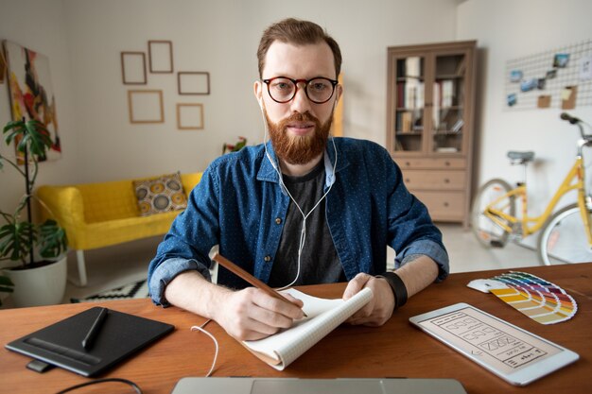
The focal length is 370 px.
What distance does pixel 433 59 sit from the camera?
4.25 m

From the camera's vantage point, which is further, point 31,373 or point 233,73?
point 233,73

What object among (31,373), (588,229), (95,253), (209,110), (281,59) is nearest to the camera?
(31,373)

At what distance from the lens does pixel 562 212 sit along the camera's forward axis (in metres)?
2.78

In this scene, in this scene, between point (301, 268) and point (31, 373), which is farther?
point (301, 268)

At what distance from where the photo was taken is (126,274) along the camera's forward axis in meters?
3.24

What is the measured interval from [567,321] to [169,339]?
773 mm

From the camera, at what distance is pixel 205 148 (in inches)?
182

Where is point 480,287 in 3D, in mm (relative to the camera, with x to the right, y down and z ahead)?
(436, 214, 881)

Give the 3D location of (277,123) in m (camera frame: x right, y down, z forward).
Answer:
(-0.06, -0.22, 1.12)

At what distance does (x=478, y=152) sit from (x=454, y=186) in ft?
1.72

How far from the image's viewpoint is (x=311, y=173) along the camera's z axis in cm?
122

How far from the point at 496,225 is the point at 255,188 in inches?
134

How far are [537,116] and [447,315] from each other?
135 inches

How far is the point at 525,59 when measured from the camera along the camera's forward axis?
356 cm

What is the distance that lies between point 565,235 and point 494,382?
321 centimetres

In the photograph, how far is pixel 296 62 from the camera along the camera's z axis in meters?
1.06

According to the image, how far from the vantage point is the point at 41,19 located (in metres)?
3.58

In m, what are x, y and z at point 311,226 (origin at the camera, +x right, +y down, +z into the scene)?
(0.05, 0.09, 1.18)

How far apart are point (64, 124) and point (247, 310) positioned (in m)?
4.14

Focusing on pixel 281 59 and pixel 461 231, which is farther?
pixel 461 231

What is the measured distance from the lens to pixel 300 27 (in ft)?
3.66

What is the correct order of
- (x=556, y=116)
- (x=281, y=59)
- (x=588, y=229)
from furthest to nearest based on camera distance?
(x=556, y=116) > (x=588, y=229) > (x=281, y=59)
